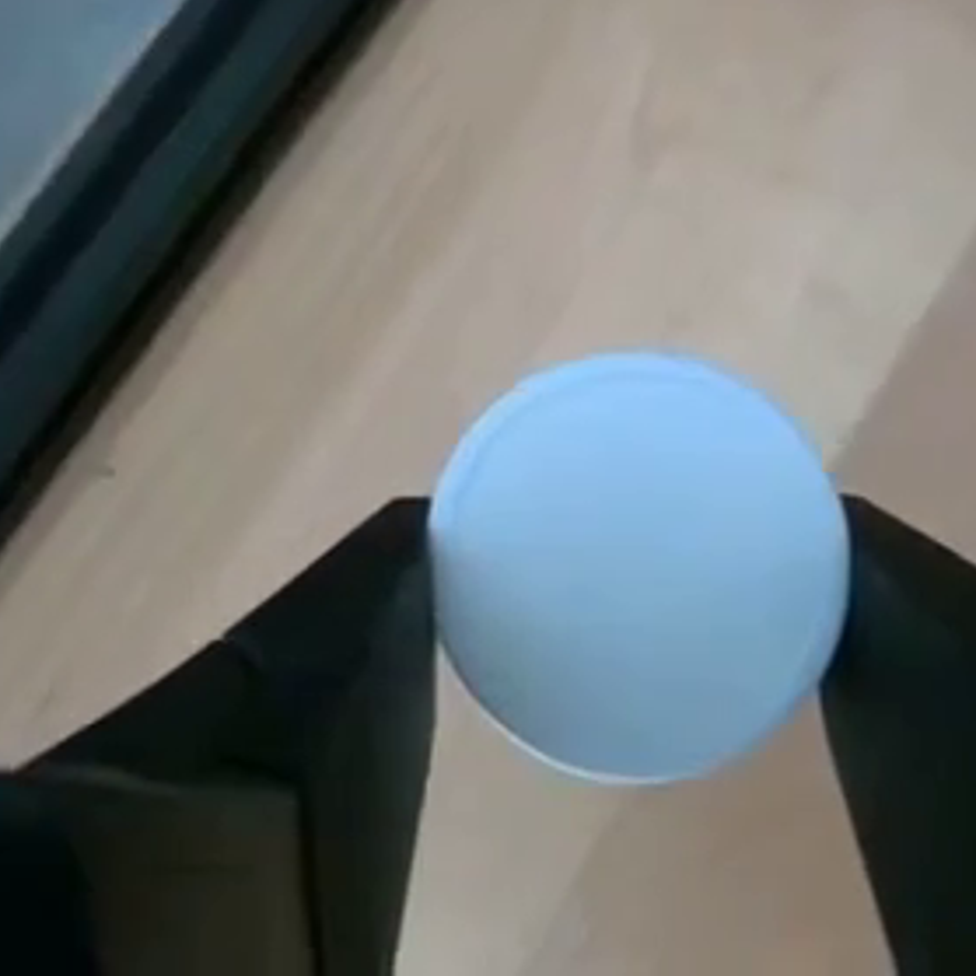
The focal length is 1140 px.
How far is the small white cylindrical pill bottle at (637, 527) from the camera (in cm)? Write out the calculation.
True size ≈ 3.5 cm
Endpoints: (621, 355), (662, 780)
Size in the image = √((662 − 621)² + (780 − 355)²) = 427 px
Distance from the camera = focal length × true size ÷ size in the image = 1140 × 3.5 ÷ 427 = 9.3 cm
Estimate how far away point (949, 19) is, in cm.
17.3
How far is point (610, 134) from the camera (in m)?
0.17
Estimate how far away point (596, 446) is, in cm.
9.6
